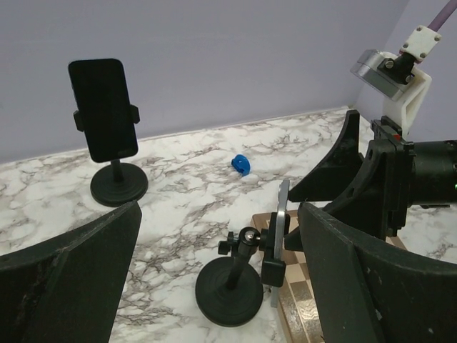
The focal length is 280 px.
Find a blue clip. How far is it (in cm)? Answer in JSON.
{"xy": [240, 162], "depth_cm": 64.9}
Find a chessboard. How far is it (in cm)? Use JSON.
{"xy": [297, 309], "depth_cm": 43.4}
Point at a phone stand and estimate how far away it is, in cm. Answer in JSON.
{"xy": [119, 184], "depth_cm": 56.6}
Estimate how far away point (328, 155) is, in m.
0.306
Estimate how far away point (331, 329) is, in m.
0.102
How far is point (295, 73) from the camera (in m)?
0.767
